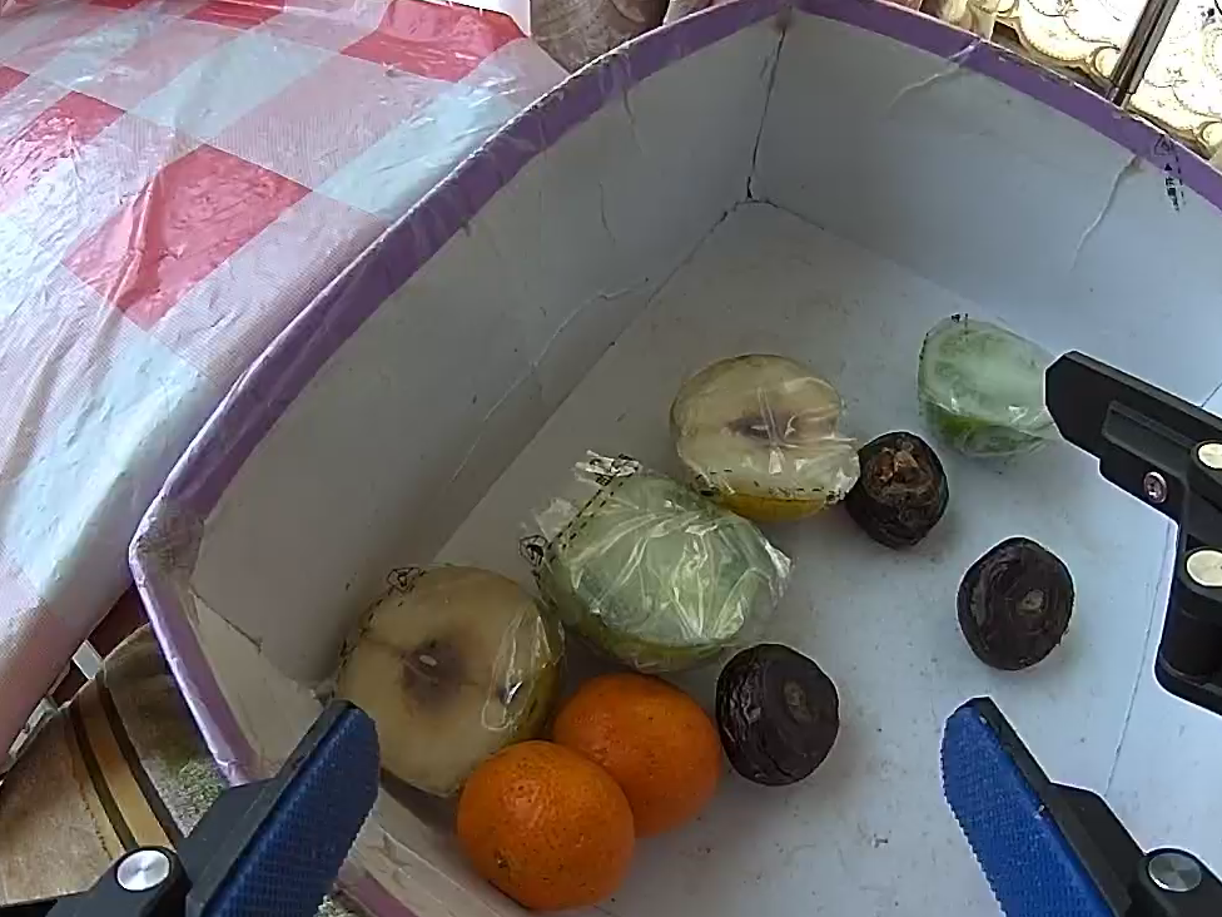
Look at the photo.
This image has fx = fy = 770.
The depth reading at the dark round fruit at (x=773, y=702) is 201 millimeters.
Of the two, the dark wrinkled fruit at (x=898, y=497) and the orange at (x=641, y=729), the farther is the dark wrinkled fruit.
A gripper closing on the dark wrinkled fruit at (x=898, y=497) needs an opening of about 36 millimeters.
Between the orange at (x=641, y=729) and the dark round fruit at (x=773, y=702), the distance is 39 millimeters.
